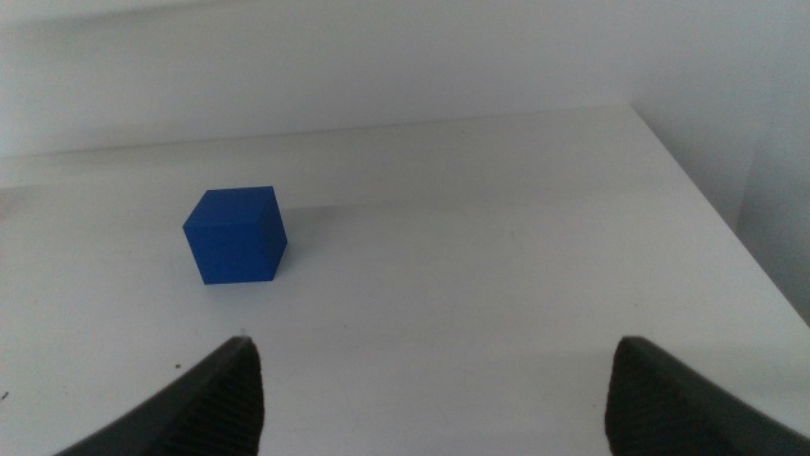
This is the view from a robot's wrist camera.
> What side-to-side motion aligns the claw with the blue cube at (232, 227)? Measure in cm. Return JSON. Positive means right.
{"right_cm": -12.5}
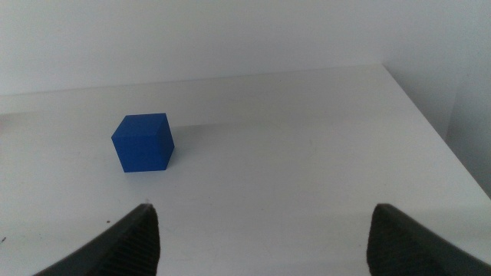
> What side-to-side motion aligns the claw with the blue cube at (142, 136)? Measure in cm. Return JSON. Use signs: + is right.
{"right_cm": -12.4}
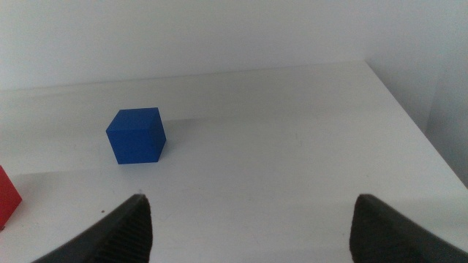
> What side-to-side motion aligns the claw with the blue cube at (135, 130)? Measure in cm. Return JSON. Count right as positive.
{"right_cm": -12.3}
